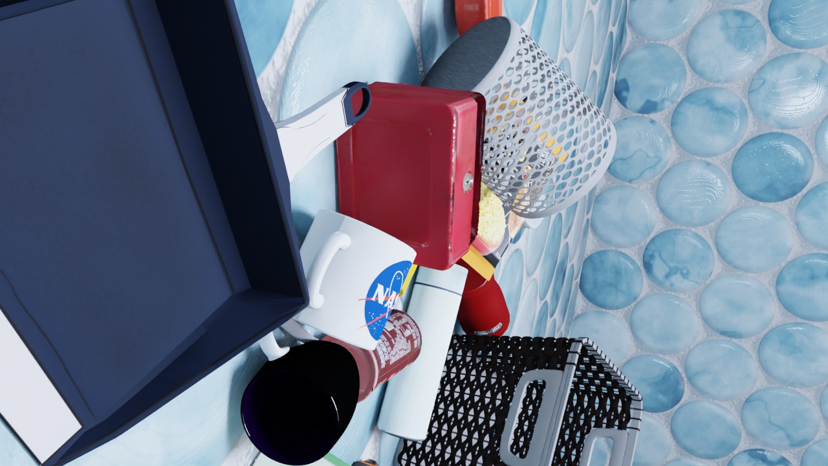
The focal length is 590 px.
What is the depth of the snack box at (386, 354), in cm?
62.0
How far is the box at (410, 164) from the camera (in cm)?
55.8
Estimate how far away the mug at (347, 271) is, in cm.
48.8
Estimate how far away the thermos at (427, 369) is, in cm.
77.7
